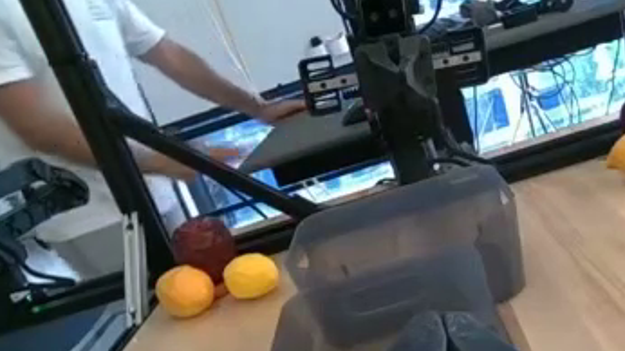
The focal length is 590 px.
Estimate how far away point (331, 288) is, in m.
0.430
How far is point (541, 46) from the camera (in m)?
1.022
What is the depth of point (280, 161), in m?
1.071
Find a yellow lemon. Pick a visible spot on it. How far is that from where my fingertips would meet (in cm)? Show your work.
Where the fingertips would meet: pixel (451, 337), depth ≈ 10.9 cm
Yellow lemon: pixel (251, 272), depth ≈ 63.6 cm
Ahead = object depth - fingertip depth = 63.6 - 10.9 = 52.7 cm
Right of the fingertips ≈ -16.5 cm
Down from the fingertips ≈ 1.9 cm
Distance = sqrt(ahead^2 + right^2 + down^2) = sqrt(52.7^2 + (-16.5)^2 + 1.9^2) = 55.3 cm
